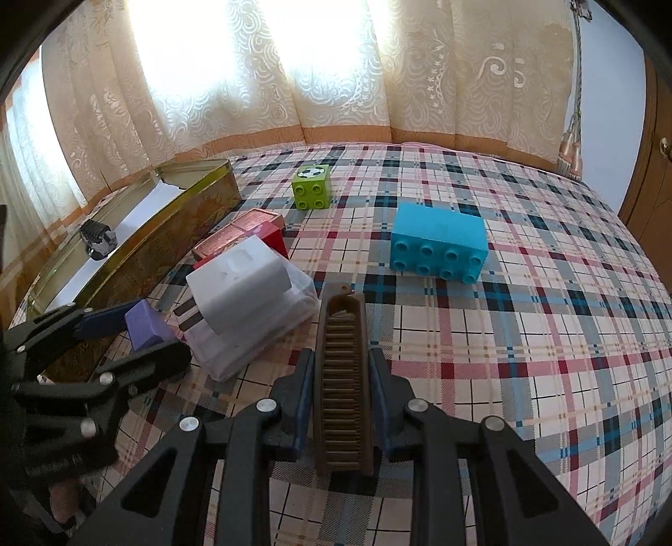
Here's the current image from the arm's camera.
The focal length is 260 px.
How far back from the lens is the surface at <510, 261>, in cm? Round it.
17 cm.
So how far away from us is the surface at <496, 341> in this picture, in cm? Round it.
13 cm.
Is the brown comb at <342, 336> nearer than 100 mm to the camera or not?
No.
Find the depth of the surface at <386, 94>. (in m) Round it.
0.30 m.
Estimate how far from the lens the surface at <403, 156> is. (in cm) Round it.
32 cm.
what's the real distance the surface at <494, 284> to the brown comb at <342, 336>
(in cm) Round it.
12 cm.
